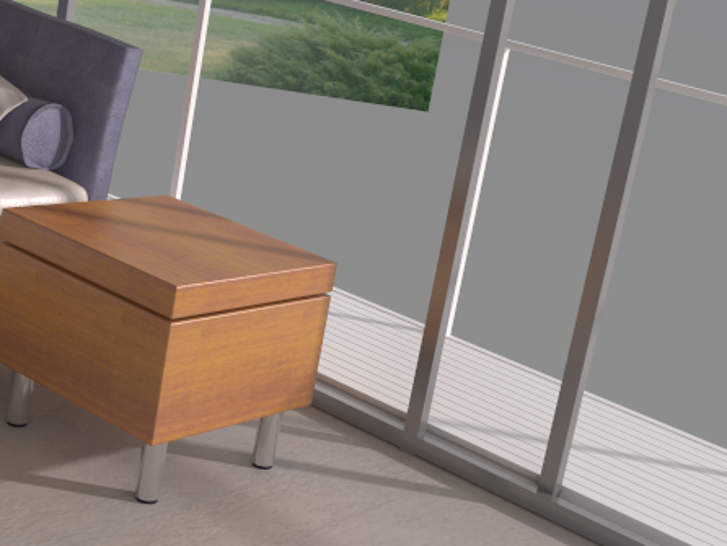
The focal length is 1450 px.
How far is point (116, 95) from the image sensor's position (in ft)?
13.1

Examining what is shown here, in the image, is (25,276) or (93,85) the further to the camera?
(93,85)

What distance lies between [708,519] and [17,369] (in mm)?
1805

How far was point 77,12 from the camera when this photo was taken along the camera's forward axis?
23.6m

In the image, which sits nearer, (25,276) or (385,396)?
(25,276)

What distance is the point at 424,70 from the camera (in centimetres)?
2501

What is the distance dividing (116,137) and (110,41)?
0.88 feet

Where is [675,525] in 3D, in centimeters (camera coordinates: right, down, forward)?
(79, 64, 368)

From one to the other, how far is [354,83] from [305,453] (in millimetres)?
21297

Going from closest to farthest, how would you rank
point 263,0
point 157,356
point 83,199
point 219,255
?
point 157,356 → point 219,255 → point 83,199 → point 263,0

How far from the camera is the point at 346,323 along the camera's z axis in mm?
4794

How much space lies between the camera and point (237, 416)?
3.51 metres

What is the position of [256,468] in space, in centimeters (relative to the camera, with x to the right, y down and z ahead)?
(-28, 50, 373)

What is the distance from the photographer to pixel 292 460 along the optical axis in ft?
12.5

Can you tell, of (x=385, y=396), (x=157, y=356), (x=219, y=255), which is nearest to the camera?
(x=157, y=356)

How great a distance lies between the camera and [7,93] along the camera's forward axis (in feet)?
13.1

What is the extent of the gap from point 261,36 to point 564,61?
20.2m

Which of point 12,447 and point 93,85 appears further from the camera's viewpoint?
point 93,85

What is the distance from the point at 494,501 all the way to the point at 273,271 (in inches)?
35.3

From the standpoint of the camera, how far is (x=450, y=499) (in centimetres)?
377

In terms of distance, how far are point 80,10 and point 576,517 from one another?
2114cm

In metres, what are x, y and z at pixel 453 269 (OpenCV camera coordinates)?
(0.24, -0.01, 3.86)

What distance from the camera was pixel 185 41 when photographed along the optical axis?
24.1m
